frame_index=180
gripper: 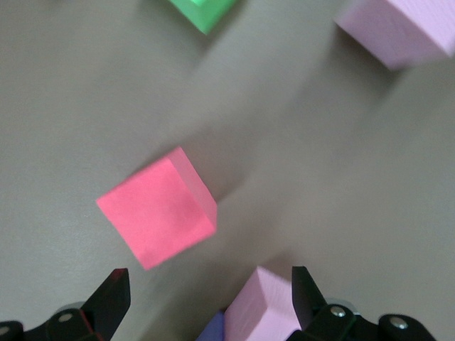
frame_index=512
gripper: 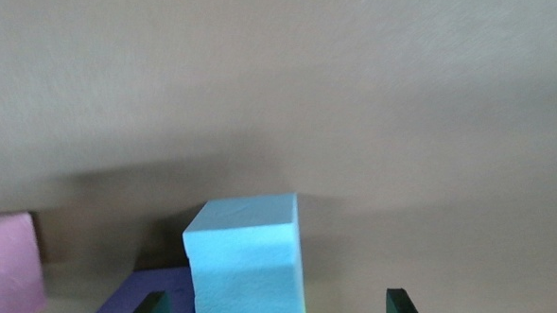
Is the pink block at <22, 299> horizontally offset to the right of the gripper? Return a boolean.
False
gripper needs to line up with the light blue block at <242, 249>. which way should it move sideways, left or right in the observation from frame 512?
left
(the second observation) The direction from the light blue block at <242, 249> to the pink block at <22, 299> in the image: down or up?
down
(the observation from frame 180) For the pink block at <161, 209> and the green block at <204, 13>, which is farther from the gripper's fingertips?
green block
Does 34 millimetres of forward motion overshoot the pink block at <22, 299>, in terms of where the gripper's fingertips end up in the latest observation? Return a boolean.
False
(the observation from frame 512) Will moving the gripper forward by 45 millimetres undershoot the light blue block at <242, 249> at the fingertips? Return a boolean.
False
